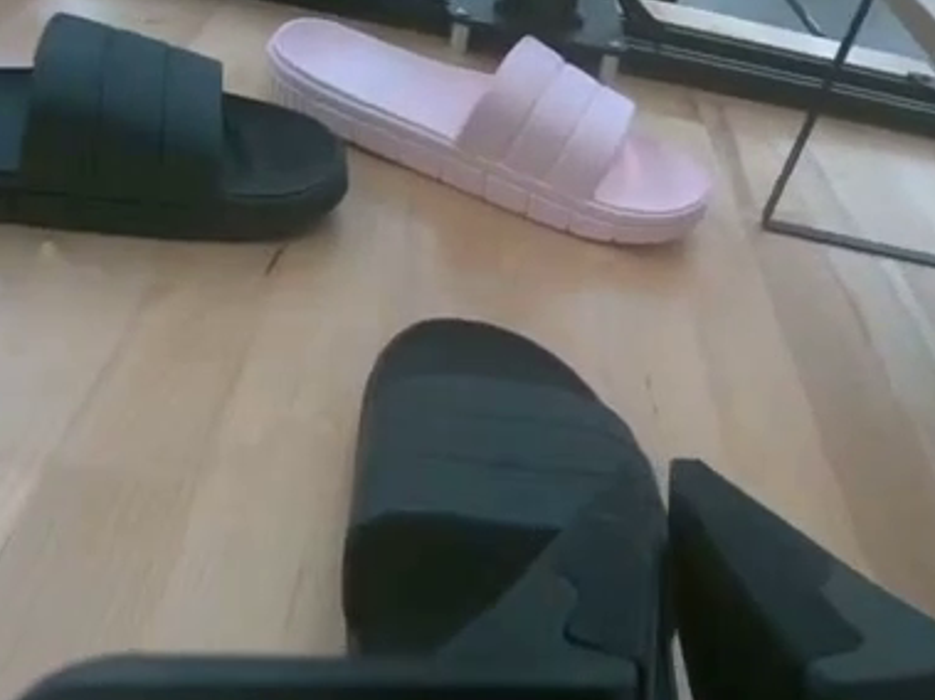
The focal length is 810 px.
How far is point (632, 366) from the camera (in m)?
0.348
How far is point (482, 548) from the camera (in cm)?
19.6
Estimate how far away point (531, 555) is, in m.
0.198
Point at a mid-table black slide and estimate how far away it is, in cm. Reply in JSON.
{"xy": [94, 144], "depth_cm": 30.5}
